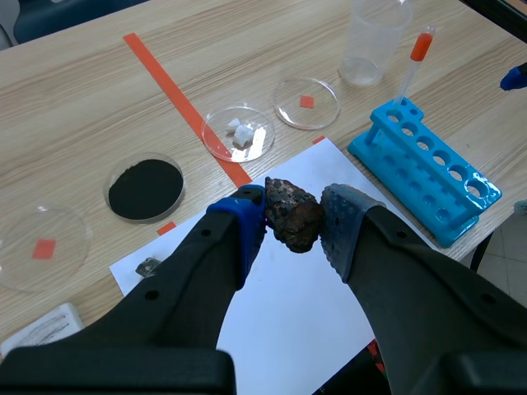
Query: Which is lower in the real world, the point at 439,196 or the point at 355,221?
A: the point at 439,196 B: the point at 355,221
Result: A
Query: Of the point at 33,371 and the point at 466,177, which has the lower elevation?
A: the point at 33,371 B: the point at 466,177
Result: B
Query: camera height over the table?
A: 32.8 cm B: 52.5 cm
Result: A
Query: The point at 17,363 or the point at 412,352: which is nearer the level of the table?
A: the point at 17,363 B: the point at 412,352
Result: B
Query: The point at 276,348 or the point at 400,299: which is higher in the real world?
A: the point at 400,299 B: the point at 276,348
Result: A
